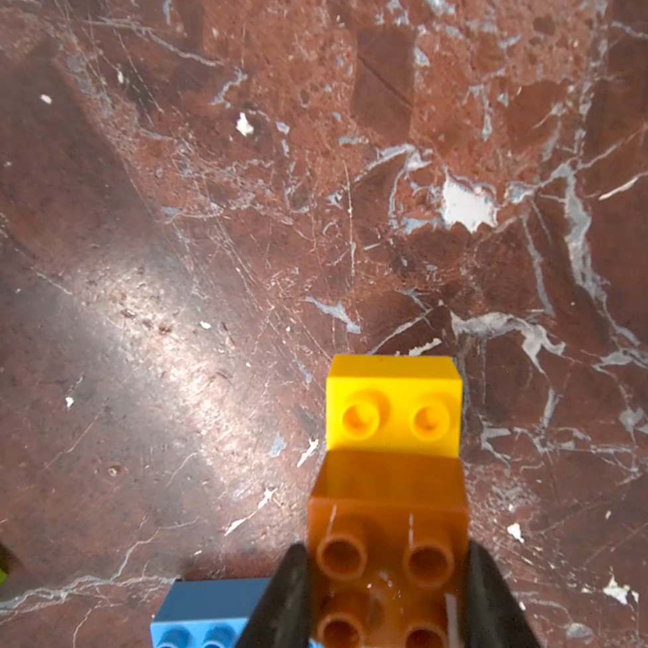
shift to point the fingers at the orange brick at <388, 500>: right: 0.000 metres and up: 0.017 metres
in-plane offset from the gripper's centerline to the yellow brick at <393, 405>: right: 0.001 metres and up: 0.022 metres
fingertip plane to the yellow brick at <393, 405>: 0.022 metres
